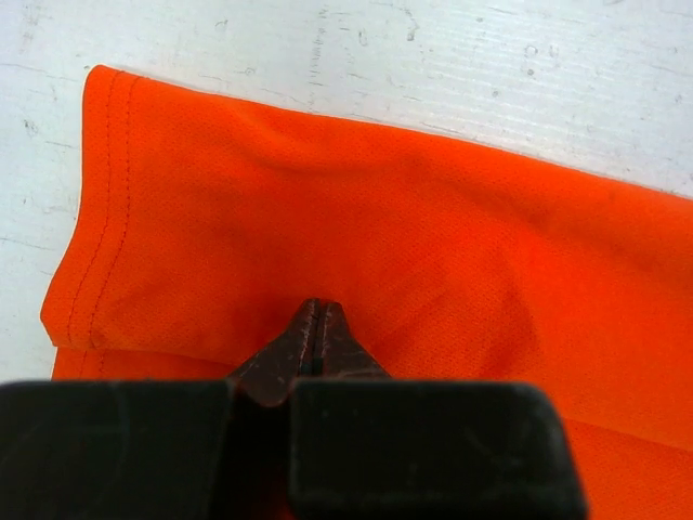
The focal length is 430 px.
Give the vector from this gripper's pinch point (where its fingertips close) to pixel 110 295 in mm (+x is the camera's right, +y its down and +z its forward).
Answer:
(-76, -6, 1)

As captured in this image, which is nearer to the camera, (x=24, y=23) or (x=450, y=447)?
(x=450, y=447)

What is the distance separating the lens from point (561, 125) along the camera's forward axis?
0.481ft

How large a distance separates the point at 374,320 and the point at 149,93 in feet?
0.368

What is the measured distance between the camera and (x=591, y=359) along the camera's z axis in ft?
0.479

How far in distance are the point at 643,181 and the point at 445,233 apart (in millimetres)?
71

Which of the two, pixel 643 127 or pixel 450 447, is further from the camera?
pixel 643 127

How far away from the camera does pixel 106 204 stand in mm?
153

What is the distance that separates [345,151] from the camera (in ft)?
0.475

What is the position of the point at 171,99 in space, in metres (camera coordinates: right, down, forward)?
(-0.058, -0.058, 0.148)

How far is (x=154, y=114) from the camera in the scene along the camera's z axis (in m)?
0.149

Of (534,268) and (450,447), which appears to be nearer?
(450,447)

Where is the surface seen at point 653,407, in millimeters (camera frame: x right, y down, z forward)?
(109, 50, 145)

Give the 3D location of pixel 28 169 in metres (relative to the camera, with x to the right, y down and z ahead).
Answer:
(-0.116, -0.035, 0.157)

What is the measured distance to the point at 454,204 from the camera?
0.480 feet

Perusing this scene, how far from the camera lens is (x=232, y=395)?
41 millimetres

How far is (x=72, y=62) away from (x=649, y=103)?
0.207 metres

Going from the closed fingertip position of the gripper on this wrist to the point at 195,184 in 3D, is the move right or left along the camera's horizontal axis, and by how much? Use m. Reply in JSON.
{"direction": "left", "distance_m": 0.045}

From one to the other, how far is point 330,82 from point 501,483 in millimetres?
145

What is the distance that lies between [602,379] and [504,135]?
0.299ft

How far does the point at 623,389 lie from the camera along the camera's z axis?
0.145 m

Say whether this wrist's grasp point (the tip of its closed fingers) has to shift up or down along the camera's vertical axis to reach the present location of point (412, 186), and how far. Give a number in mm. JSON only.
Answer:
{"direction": "up", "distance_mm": 43}

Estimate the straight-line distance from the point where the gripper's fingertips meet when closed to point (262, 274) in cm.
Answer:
2.5

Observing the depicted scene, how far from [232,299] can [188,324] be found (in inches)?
0.70

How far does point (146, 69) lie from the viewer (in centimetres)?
15.4
